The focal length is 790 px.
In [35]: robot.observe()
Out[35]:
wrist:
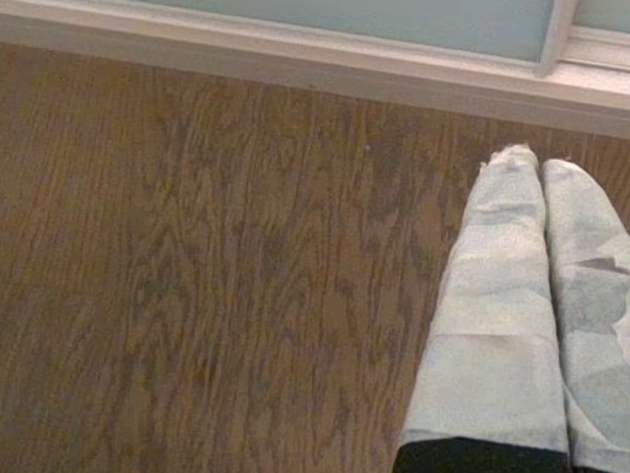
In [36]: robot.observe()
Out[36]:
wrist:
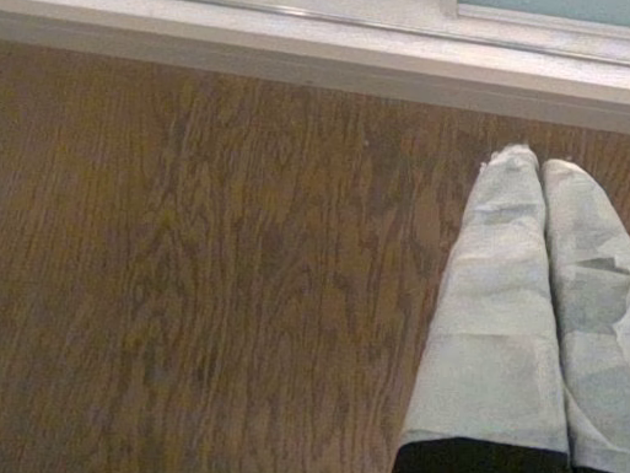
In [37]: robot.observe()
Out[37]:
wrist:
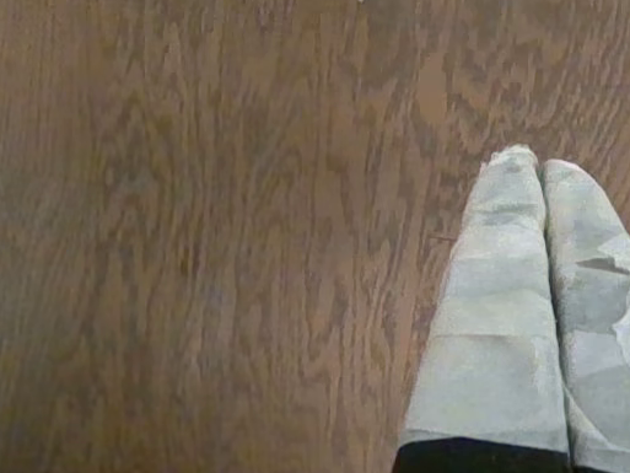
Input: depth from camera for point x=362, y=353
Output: About 61.1 cm
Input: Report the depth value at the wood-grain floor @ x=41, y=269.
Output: About 65.4 cm
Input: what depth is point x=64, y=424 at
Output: About 64.7 cm
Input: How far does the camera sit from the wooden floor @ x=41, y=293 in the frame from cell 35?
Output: About 73.9 cm
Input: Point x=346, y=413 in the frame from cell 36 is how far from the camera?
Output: About 67.0 cm
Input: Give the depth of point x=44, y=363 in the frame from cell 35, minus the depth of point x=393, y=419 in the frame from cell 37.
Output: 11.7 cm
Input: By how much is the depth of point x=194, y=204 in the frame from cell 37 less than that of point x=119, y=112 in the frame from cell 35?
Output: 14.0 cm
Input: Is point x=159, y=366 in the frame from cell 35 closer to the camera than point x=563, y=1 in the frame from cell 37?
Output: No
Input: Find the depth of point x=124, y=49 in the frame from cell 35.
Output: About 77.5 cm
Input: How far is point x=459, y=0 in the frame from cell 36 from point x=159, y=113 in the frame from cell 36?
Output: About 29.7 cm
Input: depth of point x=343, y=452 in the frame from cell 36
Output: About 66.2 cm
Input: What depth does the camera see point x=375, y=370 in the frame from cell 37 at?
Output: About 60.9 cm
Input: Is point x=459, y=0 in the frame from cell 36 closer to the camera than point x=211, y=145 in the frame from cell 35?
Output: Yes
